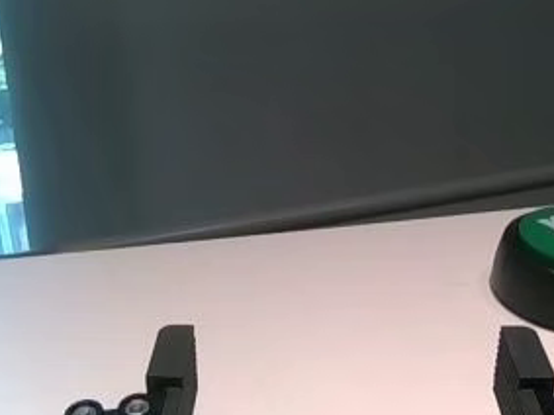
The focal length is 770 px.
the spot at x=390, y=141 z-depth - 1.01 metres
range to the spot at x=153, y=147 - 0.93 metres
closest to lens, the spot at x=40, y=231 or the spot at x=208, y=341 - the spot at x=208, y=341
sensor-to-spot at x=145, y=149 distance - 0.93 metres
